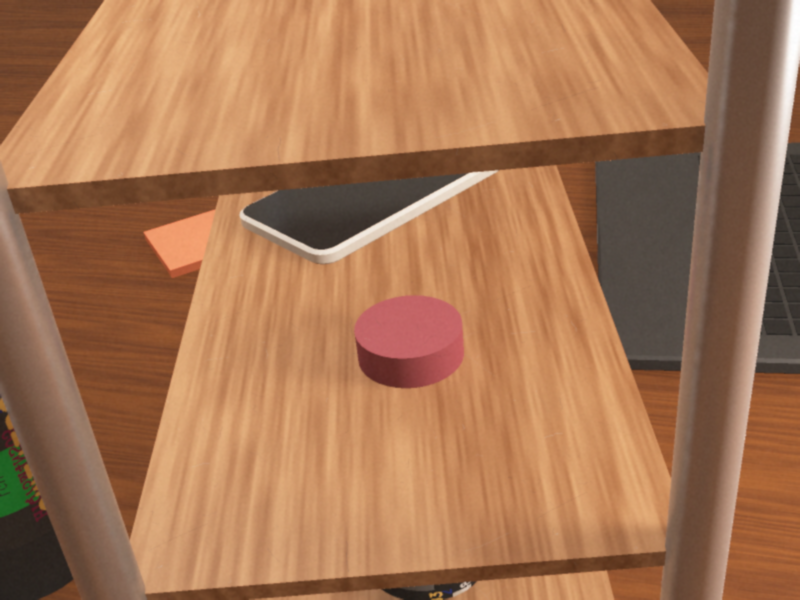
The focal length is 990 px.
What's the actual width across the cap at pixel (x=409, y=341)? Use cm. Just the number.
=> 4.3
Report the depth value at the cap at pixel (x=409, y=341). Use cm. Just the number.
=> 40.3
